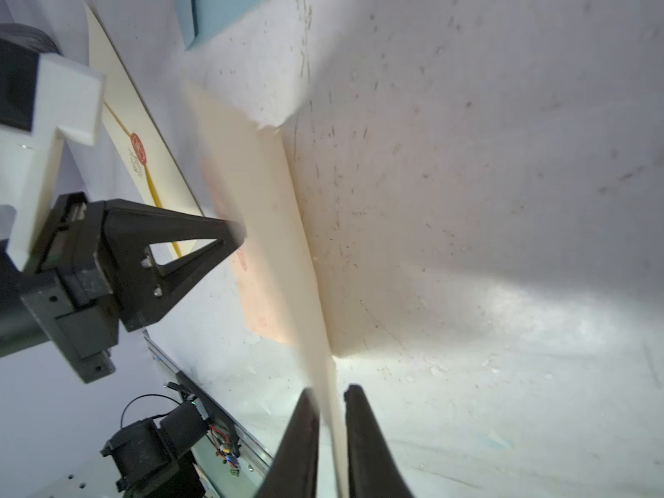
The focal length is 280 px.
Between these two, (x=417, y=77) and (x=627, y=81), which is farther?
(x=417, y=77)

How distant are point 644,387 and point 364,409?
0.292ft

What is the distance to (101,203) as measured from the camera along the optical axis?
6.64 inches

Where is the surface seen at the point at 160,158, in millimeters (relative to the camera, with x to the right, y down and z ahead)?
(-161, -79, 258)

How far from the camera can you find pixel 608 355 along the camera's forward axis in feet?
0.302

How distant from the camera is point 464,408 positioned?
137 mm

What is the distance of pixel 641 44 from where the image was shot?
0.215ft

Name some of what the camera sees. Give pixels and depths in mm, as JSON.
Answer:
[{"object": "red seal", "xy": [138, 147], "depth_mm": 282}]

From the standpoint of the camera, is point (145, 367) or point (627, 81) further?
point (145, 367)

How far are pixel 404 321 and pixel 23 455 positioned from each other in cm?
84.6

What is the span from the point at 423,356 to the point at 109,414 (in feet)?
2.701

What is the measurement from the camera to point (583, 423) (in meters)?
0.105

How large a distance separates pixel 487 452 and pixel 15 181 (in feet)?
0.839

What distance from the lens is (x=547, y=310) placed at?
9.9cm

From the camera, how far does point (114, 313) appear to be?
15.3 cm

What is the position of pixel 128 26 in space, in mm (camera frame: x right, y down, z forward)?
(-162, -165, 215)

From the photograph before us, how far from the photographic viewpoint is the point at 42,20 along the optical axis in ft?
1.179

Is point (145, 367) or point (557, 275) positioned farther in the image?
point (145, 367)
